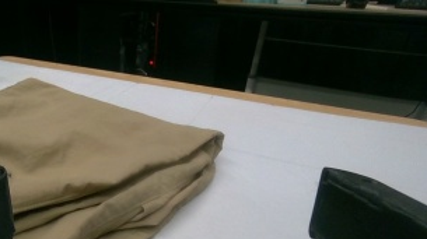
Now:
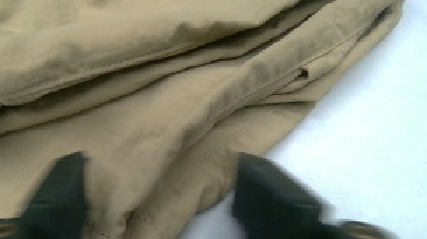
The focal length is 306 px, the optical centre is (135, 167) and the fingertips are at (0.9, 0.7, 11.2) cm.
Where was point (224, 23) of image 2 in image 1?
[94, 183]
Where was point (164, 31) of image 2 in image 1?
[57, 188]
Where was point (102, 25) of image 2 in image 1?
[21, 184]
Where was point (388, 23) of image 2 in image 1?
[198, 181]
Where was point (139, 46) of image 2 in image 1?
[41, 196]
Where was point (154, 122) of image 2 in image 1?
out of view
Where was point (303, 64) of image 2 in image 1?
[141, 204]
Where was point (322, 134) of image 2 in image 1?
out of view
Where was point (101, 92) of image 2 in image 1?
[20, 224]
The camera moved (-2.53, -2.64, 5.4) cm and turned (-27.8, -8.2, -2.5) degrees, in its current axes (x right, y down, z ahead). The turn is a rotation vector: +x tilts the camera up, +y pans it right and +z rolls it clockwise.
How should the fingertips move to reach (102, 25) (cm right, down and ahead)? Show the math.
In image 1: (21, 184)
Lens distortion: small
With the camera's turn undone = (21, 184) rotated by (27.8, 8.2, 2.5) degrees = (64, 25)
Parallax in x = 64 - 102 = -38 px
Pixels from centre = 64 - 135 = -71 px
Depth = (focal length * move right - pixels from centre * move ahead) / parallax = (306 * (-2.53) - (-71) * 5.4) / (-38) = (-774.18 - (-383.4)) / (-38) = -390.78 / (-38) = 10.3 cm
Right of the camera = (x - centre x) * depth / focal length = (102 - 135) * 10.3 / 306 = -1.1 cm
Down from the camera = (y - centre y) * depth / focal length = (25 - 167) * 10.3 / 306 = -4.8 cm
From the fingertips = (right, down, depth) - fingertips = (-1.1, -4.8, 10.3) - (0.9, 0.7, 11.2) = (-2.0, -5.5, -0.9) cm
Would the fingertips close on that exact spot? no
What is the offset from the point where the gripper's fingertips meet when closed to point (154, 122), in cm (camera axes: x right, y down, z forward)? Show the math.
In image 1: out of view, so can't triangulate
Estimated depth ≈ 10.4 cm
Right of the camera = (x - centre x) * depth / focal length = (154 - 135) * 10.4 / 306 = 0.6 cm
Down from the camera = (y - centre y) * depth / focal length = (122 - 167) * 10.4 / 306 = -1.5 cm
From the fingertips = (right, down, depth) - fingertips = (0.6, -1.5, 10.4) - (0.9, 0.7, 11.2) = (-0.3, -2.2, -0.8) cm
Would the fingertips close on that exact spot? no
